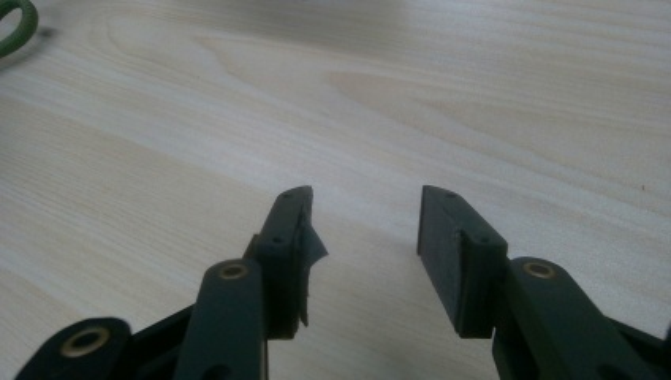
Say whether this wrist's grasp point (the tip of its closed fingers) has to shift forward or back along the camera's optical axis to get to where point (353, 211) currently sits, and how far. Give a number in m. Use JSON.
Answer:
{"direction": "forward", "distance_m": 0.030}

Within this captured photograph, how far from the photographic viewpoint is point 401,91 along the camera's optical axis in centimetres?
15.7

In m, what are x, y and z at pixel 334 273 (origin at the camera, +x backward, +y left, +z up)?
(-0.136, 0.000, -0.033)

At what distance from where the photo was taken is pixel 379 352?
0.12 meters

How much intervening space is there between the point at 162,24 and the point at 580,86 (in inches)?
8.68

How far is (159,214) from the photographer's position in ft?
0.53

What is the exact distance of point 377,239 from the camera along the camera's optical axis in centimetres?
13.7

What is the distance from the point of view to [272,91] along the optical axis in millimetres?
171

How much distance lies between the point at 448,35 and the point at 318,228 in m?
0.11

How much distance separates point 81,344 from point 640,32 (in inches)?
8.32

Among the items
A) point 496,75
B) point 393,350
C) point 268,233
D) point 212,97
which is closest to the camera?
point 268,233

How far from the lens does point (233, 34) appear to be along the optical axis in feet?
0.62

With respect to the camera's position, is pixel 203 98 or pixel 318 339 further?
pixel 203 98

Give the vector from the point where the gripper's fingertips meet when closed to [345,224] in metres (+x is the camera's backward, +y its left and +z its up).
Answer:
(-0.029, 0.004, -0.008)

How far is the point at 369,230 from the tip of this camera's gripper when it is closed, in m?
0.03

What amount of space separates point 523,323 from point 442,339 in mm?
67

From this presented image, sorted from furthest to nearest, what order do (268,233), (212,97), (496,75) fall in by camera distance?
(212,97) > (496,75) > (268,233)

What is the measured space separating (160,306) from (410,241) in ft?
0.36

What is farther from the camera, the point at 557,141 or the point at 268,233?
the point at 557,141

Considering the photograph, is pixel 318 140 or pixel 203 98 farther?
pixel 203 98

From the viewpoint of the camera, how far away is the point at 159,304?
146 millimetres

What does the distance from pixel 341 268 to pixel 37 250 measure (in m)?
0.15

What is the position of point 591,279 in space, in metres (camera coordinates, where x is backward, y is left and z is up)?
(-0.118, -0.089, -0.031)

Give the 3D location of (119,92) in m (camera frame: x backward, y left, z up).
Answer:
(-0.191, 0.121, 0.054)

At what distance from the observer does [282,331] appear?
7.5cm

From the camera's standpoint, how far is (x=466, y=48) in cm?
15.8

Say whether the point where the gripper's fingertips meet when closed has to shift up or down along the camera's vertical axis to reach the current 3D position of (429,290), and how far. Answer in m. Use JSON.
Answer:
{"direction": "down", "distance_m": 0.031}
